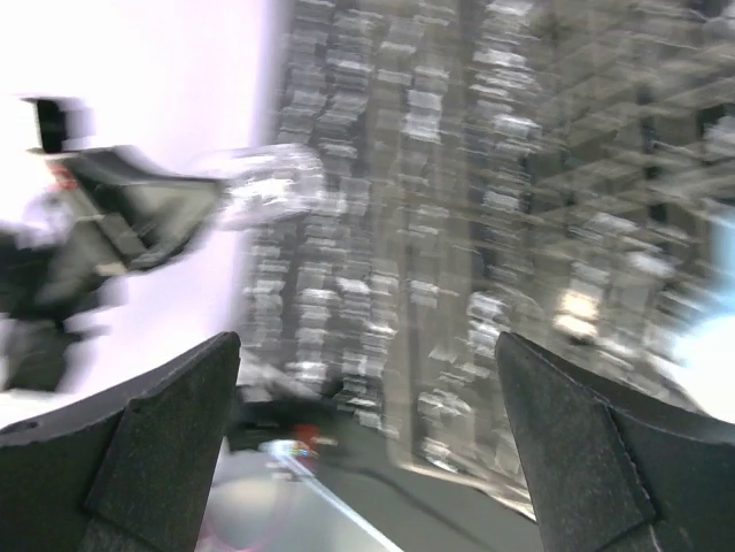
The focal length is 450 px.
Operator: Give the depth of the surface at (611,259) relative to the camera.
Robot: Approximately 39.4 centimeters.
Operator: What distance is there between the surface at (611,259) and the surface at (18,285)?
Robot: Approximately 49.3 centimeters.
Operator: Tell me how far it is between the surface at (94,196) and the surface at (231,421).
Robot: Approximately 36.0 centimeters.
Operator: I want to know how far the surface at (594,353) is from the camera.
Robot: Approximately 39.9 centimeters.
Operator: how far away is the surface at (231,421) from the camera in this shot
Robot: Approximately 59.4 centimeters.
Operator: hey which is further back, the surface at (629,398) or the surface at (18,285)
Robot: The surface at (18,285).
